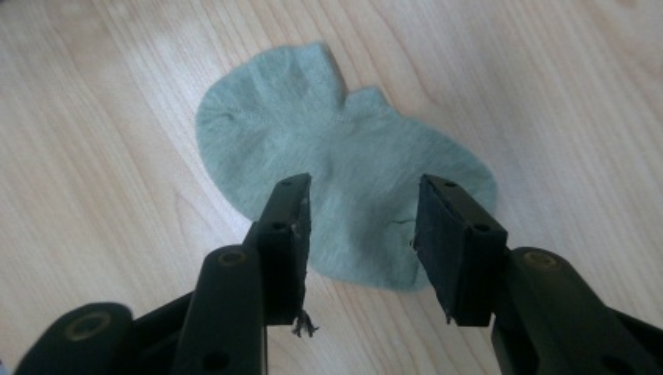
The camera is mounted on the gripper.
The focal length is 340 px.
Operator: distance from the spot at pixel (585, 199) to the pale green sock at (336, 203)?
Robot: ~11.6 cm
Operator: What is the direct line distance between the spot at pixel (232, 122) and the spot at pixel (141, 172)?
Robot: ~5.4 cm
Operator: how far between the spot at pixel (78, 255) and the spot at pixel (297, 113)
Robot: ~13.1 cm
